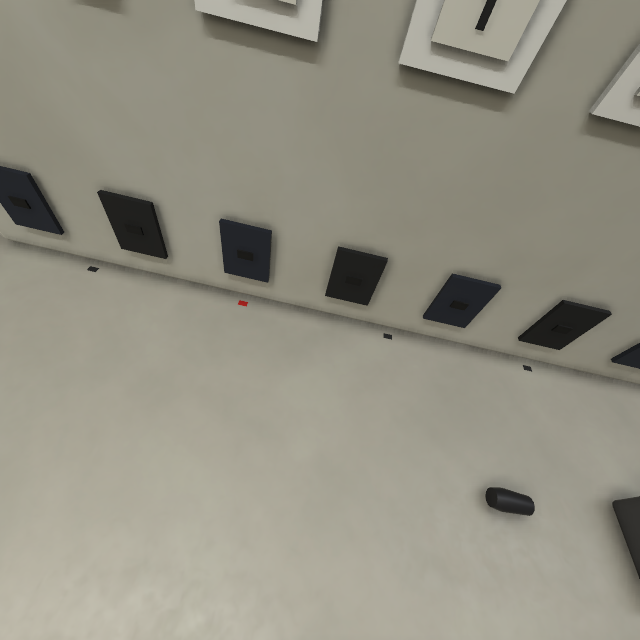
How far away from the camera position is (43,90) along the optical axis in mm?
520

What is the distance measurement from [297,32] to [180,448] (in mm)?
692

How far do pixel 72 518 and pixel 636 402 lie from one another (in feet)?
4.340

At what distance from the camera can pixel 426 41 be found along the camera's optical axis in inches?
15.44

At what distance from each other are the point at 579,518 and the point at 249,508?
2.209ft

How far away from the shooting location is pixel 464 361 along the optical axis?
0.845 m

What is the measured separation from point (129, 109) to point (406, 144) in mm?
461

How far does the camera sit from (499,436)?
0.730 metres

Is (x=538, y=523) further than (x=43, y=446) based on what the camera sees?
Yes

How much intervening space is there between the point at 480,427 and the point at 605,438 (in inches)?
13.12

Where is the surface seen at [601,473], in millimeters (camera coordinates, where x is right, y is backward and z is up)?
(644, -718, -351)

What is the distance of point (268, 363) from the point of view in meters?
0.744

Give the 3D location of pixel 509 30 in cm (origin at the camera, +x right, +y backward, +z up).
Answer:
(22.3, -36.9, 34.0)

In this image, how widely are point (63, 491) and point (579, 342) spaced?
1.146 meters

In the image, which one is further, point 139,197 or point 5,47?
point 139,197

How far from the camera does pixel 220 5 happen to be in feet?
1.297

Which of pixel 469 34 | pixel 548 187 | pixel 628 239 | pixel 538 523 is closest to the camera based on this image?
pixel 469 34

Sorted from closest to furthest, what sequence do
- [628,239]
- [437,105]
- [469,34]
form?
1. [469,34]
2. [437,105]
3. [628,239]

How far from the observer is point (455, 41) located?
1.256ft

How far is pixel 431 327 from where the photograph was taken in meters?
0.835

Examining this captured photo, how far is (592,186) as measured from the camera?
50.5 centimetres

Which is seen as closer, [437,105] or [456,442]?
[437,105]

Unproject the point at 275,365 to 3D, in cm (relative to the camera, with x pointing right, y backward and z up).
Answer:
(-10.5, -74.4, -10.8)
